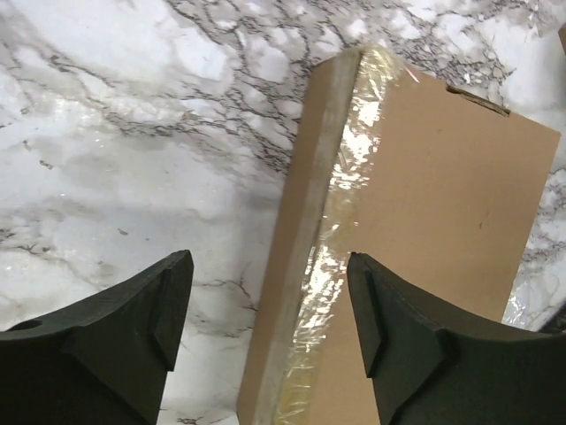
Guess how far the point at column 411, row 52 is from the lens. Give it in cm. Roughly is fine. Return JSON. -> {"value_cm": 26}
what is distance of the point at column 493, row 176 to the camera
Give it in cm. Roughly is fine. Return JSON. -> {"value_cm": 23}
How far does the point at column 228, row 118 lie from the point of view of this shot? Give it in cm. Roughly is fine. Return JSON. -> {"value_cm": 22}
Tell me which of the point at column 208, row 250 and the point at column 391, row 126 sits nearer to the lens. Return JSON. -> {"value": "point at column 391, row 126"}
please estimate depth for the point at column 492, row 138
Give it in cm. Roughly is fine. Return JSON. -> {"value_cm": 23}
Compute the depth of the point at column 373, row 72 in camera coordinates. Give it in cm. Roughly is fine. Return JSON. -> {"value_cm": 18}
